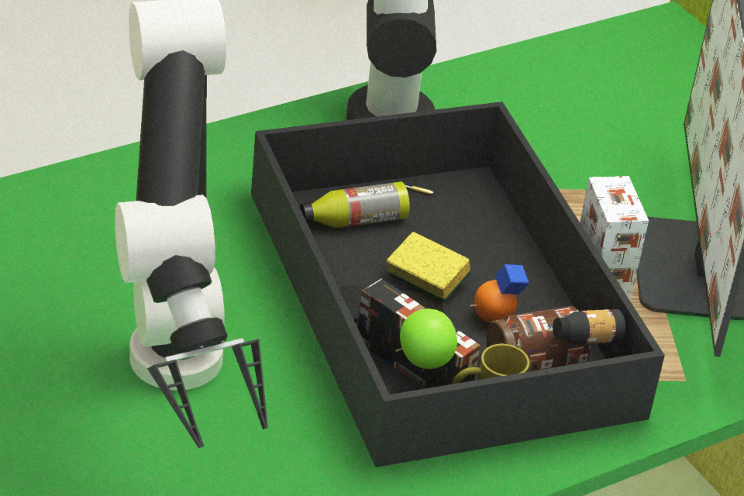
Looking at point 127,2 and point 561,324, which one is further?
point 127,2

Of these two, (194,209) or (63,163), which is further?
(63,163)

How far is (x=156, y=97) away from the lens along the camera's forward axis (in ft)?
8.184

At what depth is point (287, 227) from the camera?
292.8cm

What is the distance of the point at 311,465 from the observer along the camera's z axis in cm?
266.6

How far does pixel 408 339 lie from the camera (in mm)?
2669

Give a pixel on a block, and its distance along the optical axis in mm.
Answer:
(511,279), 2855 mm

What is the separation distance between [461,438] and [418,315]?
0.571ft

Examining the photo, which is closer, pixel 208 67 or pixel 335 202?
pixel 208 67

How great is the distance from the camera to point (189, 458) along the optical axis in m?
2.655

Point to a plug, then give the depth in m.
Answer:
(420, 190), 3.135 m

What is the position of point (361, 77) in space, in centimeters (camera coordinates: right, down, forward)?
(-2.6, -41.6, 495.5)

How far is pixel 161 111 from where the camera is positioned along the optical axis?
2.486m

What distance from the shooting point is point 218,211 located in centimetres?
306.4

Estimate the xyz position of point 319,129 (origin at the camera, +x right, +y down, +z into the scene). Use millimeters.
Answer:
(-79, -179, 3052)

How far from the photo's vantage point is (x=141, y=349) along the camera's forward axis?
2758 mm

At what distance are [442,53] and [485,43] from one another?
12.4 cm

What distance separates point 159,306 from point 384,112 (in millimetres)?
686

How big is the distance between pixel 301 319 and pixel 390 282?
0.157m
